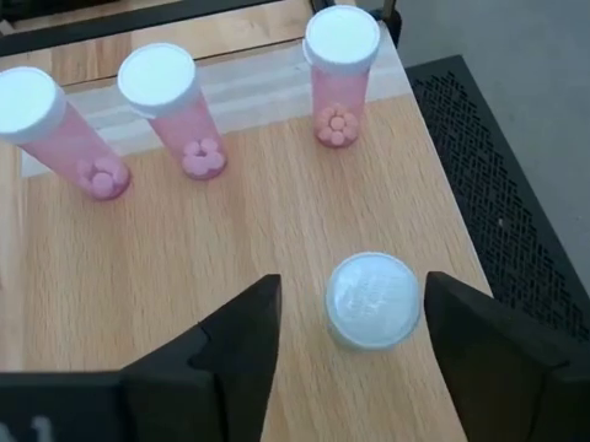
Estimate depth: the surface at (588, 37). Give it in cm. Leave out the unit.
139.5

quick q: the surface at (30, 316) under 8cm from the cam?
No

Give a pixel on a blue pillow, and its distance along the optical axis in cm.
Not in view

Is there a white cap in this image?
Yes

